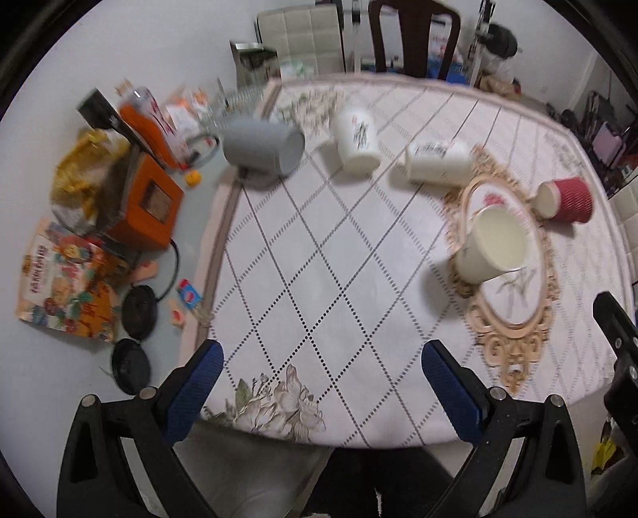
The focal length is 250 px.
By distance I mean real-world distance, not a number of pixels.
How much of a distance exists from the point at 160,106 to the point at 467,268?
0.643 m

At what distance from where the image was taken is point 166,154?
369 millimetres

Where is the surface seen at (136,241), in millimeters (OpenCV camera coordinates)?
(-299, -47, 315)

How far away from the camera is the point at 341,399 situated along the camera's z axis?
0.249 metres

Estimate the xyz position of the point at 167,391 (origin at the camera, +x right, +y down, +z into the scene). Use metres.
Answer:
(-0.055, 0.043, 0.068)

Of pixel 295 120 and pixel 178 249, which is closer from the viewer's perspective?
pixel 178 249

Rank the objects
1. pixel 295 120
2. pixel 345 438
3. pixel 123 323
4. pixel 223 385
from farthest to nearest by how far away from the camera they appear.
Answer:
1. pixel 295 120
2. pixel 123 323
3. pixel 223 385
4. pixel 345 438

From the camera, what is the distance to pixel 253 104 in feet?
1.460

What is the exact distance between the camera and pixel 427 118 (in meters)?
0.382

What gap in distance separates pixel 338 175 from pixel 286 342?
0.247 m

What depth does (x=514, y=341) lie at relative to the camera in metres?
0.239

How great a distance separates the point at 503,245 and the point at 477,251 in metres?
0.034

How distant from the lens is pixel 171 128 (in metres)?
0.352

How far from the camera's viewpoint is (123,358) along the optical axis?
283mm

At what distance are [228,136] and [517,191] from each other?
490 mm

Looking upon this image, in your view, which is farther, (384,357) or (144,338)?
(144,338)

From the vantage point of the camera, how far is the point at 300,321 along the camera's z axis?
28.6 cm
